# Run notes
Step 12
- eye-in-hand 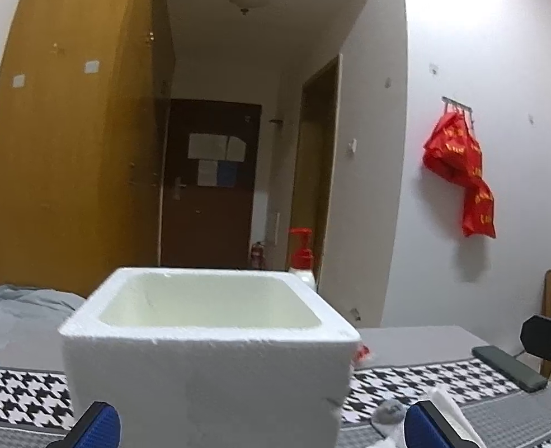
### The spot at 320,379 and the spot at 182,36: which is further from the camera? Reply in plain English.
Out of the spot at 320,379 and the spot at 182,36, the one further from the camera is the spot at 182,36.

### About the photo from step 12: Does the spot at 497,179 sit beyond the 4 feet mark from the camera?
Yep

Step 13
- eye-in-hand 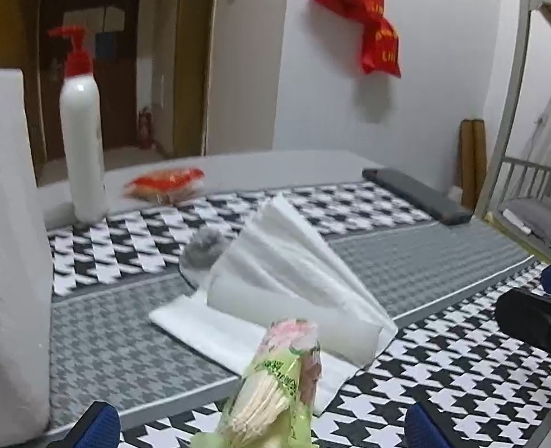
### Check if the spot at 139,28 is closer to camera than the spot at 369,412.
Nope

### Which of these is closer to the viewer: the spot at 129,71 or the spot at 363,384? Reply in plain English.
Between the spot at 129,71 and the spot at 363,384, the lens is nearest to the spot at 363,384.

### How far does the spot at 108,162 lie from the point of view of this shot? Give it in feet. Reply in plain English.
The estimated depth of the spot at 108,162 from the camera is 9.9 feet.

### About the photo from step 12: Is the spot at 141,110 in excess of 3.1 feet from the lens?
Yep

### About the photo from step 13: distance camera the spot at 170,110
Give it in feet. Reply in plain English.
From the lens, the spot at 170,110 is about 9.2 feet away.

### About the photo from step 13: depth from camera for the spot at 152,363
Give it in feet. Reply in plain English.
From the look of it, the spot at 152,363 is 0.6 feet from the camera.

